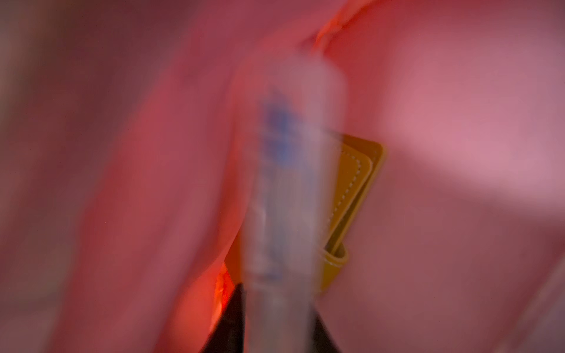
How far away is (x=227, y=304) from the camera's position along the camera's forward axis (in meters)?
0.08
